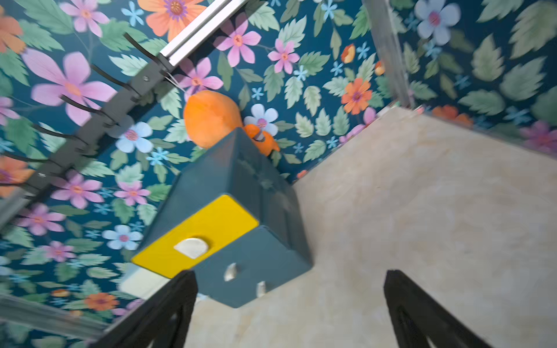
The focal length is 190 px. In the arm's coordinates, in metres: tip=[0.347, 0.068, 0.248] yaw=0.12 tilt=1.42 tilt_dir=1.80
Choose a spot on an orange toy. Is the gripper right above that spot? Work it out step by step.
Orange toy: at (265, 144)
Where the gripper would land: below the image
Error right in the image ≈ -0.147 m
Error up in the image ≈ 0.403 m
Image right, in the arm's axes = (cos(yaw), sin(yaw)) = (cos(0.12), sin(0.12)) = (0.993, 0.120)
Image up, in the arm's axes = (-sin(yaw), cos(yaw)) = (-0.120, 0.993)
Move = error right × image right + error up × image up = -0.147 × (0.993, 0.120) + 0.403 × (-0.120, 0.993) = (-0.194, 0.383) m
Target = tip + move = (0.347, 0.068) + (-0.194, 0.383) = (0.153, 0.451) m
Length of the move = √((-0.194)² + 0.383²) = 0.429 m
Lined up (within 0.02 m)? 0.429 ≥ 0.02, so no
